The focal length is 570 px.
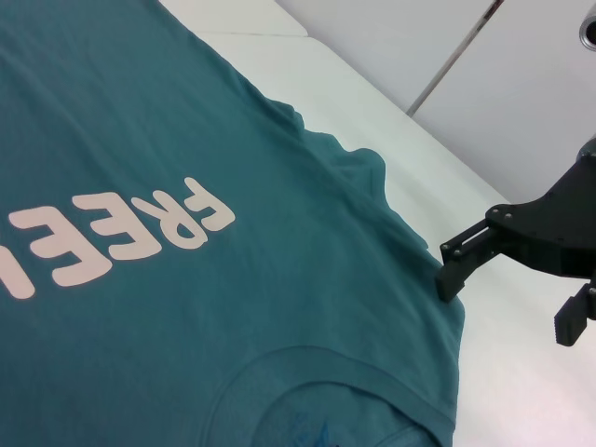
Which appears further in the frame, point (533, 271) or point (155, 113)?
point (533, 271)

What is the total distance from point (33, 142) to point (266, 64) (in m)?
0.367

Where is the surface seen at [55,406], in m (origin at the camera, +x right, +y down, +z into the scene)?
(-0.097, 0.074, 0.236)

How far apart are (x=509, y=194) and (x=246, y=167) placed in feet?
1.588

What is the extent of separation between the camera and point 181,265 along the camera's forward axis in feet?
1.113

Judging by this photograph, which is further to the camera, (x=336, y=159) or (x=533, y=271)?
(x=533, y=271)

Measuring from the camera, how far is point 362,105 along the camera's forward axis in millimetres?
748

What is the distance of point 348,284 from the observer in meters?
0.419

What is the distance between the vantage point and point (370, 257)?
0.462 metres

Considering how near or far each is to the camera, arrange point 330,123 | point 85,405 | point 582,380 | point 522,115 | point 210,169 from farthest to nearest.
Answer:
1. point 522,115
2. point 330,123
3. point 582,380
4. point 210,169
5. point 85,405

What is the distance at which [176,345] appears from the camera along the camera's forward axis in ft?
0.964

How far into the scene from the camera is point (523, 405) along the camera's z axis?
1.424 feet

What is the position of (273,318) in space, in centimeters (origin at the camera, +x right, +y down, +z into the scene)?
(-1.1, 5.6, 34.9)

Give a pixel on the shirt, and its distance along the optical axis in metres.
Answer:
(232, 307), 0.337 metres

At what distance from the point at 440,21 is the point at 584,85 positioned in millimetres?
202

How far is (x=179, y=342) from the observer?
297 mm

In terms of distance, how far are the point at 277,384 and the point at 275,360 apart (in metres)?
0.015

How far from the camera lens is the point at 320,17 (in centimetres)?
85.5
